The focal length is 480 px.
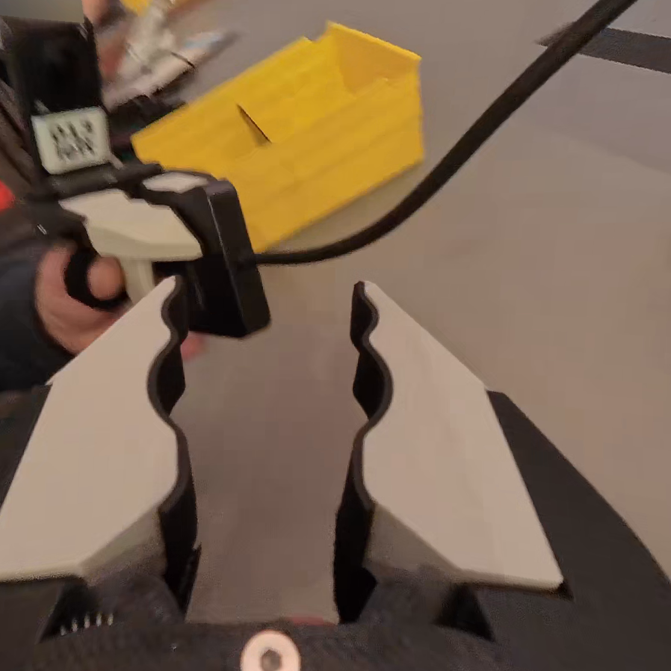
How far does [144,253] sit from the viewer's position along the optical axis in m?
0.183

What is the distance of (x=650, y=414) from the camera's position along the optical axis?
0.955 ft

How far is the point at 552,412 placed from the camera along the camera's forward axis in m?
0.307

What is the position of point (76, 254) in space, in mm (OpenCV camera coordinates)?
(-124, -39, 216)

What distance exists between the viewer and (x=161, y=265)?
0.206m

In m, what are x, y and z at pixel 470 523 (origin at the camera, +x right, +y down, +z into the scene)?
(0.018, 0.026, 0.072)

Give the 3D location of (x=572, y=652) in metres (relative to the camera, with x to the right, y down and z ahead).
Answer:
(0.026, 0.036, 0.059)

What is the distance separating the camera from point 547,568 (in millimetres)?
67

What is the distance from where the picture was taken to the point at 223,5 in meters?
1.302

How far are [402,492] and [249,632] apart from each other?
3.1 centimetres

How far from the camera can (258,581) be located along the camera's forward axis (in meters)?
0.290

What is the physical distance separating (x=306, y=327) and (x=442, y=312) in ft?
0.361

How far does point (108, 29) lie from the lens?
157.8 cm

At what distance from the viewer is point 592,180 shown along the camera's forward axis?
1.385 ft

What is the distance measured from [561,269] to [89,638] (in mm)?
383
